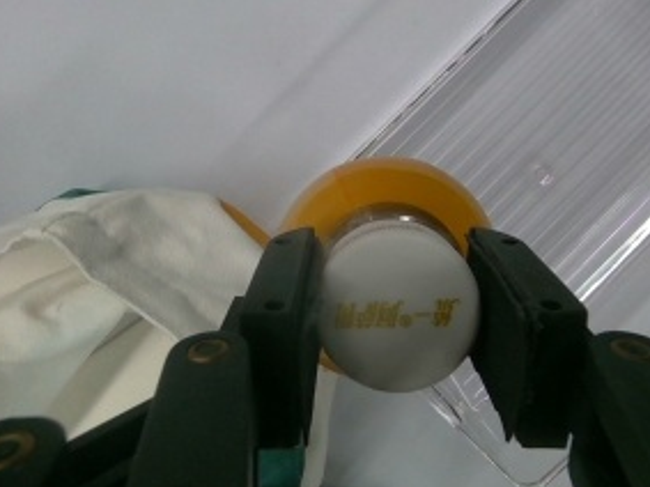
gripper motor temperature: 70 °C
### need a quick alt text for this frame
Dark gripper jaws around a white lid with gold lettering, beside a pale cloth and a clear ribbed plastic tray.

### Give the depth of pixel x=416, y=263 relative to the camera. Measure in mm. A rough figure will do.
roughly 90 millimetres

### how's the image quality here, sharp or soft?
It's a bit soft and grainy, with fairly dim lighting.

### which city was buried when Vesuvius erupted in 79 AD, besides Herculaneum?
Pompeii

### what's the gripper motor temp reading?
70 °C

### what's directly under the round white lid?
a rounded orange container

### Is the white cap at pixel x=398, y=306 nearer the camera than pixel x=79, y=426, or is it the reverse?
the white cap at pixel x=398, y=306

